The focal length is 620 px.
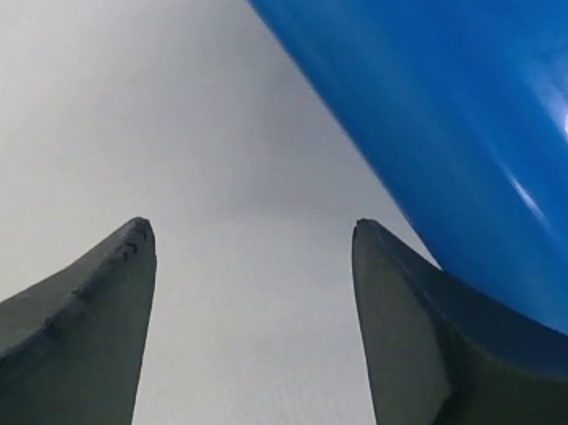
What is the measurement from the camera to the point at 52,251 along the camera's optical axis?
10.88 inches

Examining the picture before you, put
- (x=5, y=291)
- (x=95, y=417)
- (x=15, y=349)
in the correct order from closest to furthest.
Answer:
1. (x=15, y=349)
2. (x=95, y=417)
3. (x=5, y=291)

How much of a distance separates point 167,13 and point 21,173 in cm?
9.9

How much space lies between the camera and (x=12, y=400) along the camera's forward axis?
66mm

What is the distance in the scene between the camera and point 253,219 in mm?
250

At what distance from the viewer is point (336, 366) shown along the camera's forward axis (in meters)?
0.256

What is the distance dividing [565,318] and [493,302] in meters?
0.048

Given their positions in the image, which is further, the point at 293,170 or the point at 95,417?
the point at 293,170

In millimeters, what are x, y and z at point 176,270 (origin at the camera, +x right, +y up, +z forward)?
(-45, -24, 263)

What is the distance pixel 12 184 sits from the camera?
27.4 centimetres

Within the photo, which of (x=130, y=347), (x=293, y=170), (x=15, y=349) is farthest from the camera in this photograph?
(x=293, y=170)

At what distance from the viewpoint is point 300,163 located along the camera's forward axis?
239 millimetres

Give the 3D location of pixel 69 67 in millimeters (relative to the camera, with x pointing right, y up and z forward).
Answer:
(-90, 61, 253)

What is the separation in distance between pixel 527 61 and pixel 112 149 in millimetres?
162

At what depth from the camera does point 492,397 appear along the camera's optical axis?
0.217 feet

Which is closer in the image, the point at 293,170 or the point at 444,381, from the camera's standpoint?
the point at 444,381

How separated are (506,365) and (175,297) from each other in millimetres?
211

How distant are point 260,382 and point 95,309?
7.11 inches

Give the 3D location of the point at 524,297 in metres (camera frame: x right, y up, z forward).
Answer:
(0.051, -0.018, 0.135)

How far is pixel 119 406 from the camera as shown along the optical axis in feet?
0.377

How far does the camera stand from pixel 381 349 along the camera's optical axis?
0.122 meters

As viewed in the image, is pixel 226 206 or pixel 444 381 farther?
pixel 226 206

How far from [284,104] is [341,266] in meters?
0.066
